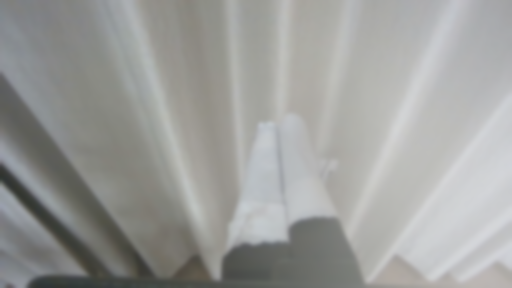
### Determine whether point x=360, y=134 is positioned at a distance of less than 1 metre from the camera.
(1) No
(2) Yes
(2) Yes

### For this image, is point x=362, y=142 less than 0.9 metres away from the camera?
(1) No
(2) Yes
(2) Yes

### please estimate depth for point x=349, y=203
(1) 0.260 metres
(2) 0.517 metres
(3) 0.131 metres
(2) 0.517 metres

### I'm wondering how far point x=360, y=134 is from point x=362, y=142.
0.016 metres.

